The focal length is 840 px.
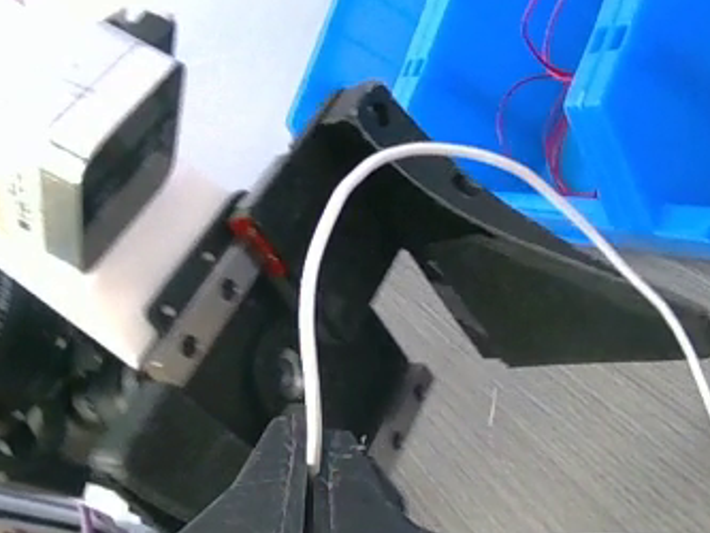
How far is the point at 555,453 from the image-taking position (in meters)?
0.450

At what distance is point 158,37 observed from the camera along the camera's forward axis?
19.3cm

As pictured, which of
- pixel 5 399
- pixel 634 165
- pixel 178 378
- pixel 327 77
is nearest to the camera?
pixel 178 378

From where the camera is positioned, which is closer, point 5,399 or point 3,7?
point 5,399

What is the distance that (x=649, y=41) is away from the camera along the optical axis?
0.365 m

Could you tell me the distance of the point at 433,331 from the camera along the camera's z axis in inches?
22.69

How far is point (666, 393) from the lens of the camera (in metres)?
0.409

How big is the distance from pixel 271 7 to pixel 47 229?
0.606 m

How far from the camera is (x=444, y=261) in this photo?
0.250m

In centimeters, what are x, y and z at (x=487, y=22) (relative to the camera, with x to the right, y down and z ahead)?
(7.7, -14.2, 50.7)

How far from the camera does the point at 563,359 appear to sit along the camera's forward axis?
25.7 cm

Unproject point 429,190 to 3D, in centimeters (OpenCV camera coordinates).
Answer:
(2.1, -2.1, 23.7)

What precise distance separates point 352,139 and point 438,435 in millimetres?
334

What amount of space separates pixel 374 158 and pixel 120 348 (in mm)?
81

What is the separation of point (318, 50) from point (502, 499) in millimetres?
346

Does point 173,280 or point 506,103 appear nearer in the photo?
point 173,280

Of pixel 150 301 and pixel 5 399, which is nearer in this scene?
pixel 150 301

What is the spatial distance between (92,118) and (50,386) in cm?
10.4

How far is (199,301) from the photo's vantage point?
0.210m

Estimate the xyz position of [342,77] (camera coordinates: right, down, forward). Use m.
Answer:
(-0.010, -0.138, 0.633)

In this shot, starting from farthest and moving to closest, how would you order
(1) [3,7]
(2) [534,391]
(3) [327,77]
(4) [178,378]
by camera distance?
(1) [3,7] → (3) [327,77] → (2) [534,391] → (4) [178,378]

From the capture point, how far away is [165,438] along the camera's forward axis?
17.2 cm

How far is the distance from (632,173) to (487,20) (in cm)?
17.6
